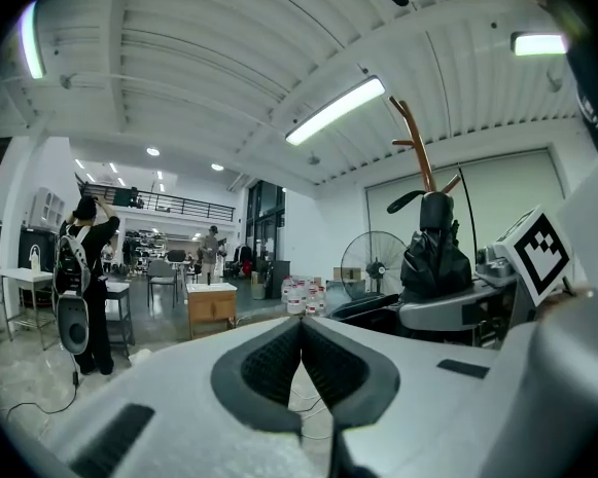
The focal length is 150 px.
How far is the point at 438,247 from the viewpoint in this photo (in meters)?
0.132

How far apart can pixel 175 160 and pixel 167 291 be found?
472.0 centimetres

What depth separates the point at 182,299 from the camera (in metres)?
2.395

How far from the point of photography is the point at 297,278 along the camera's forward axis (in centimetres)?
327.6

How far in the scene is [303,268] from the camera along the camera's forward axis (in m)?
3.770

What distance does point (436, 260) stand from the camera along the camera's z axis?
128 mm

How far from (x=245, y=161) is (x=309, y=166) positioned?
3.903 ft

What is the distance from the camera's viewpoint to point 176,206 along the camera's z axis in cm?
581.3

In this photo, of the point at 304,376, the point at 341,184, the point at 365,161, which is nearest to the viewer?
the point at 304,376

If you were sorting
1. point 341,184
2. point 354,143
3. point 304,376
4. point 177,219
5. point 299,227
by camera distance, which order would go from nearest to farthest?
point 304,376
point 354,143
point 341,184
point 299,227
point 177,219

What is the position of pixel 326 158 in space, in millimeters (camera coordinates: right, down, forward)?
(498, -1448, 2595)

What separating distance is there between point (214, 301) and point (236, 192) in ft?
22.014

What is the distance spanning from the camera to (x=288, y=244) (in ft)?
14.032

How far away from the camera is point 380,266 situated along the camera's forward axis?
1427mm

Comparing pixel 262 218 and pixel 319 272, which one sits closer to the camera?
pixel 319 272

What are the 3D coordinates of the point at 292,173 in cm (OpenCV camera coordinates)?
(-12.9, -138.3, 310.9)

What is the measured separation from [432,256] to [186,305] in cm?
308.7

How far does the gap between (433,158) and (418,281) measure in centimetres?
290.0

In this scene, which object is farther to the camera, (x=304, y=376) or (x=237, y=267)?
(x=237, y=267)

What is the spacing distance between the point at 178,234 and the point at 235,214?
2.832m

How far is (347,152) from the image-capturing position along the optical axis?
2.372m

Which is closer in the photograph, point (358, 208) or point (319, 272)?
point (358, 208)

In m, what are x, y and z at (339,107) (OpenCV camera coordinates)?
(0.374, -1.238, 1.179)
